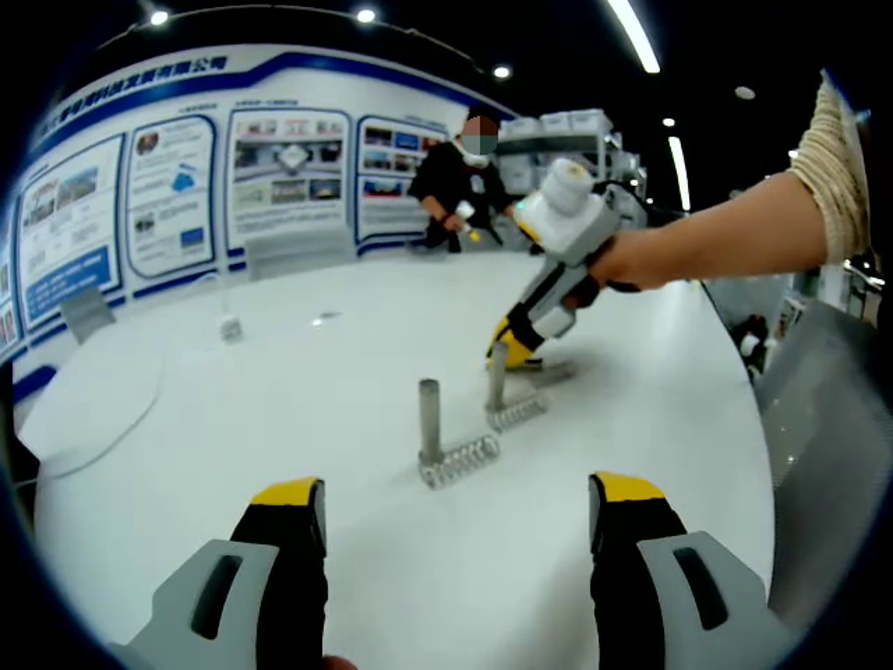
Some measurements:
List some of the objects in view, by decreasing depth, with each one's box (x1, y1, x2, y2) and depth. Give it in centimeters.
1. white storage bin: [502, 166, 537, 195]; 248.1 cm
2. white storage bin: [501, 117, 541, 138]; 214.8 cm
3. white storage bin: [540, 112, 571, 134]; 191.7 cm
4. white storage bin: [568, 109, 613, 135]; 162.9 cm
5. gray chair: [246, 228, 356, 281]; 87.4 cm
6. metal spring: [487, 394, 547, 433]; 22.7 cm
7. metal cylinder: [486, 342, 508, 413]; 21.8 cm
8. metal spring: [419, 436, 500, 489]; 18.1 cm
9. metal cylinder: [419, 378, 444, 465]; 17.8 cm

